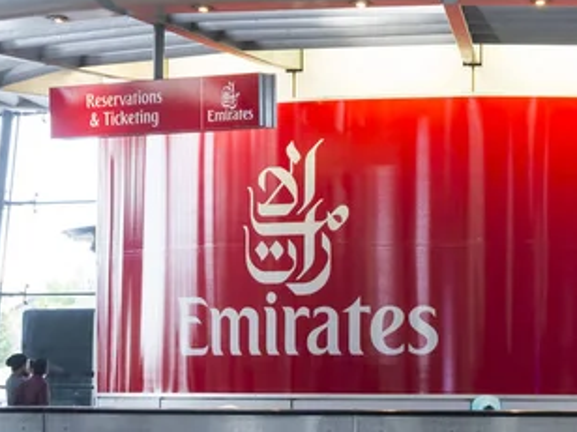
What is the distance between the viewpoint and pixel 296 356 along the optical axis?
45.1 feet

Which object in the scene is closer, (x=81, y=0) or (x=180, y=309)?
(x=81, y=0)

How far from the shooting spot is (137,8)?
1196cm

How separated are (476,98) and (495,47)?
0.47 metres

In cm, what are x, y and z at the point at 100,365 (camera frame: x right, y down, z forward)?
(-164, 130, 1484)

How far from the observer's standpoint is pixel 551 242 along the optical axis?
44.3 ft

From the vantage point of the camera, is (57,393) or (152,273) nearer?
(152,273)

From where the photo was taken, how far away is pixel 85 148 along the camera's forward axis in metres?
25.5

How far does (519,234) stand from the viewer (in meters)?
13.5

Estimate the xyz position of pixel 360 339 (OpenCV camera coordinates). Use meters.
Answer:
(0.57, 0.98, 13.60)

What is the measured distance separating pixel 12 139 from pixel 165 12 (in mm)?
13210

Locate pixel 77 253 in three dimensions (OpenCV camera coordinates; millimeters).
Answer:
(-3052, 542, 24769)

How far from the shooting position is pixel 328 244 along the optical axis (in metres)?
13.7

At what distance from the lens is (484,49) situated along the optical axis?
13.9 meters

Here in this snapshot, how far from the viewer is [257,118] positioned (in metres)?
12.5

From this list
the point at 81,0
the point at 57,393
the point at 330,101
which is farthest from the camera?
the point at 57,393

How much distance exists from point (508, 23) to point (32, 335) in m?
11.6

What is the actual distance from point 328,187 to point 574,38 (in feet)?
7.42

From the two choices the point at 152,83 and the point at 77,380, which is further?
the point at 77,380

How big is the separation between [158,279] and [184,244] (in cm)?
40

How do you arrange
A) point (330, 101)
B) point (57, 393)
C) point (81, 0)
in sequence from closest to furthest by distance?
point (81, 0), point (330, 101), point (57, 393)

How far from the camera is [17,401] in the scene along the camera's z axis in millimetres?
15482

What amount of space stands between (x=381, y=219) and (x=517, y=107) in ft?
4.64
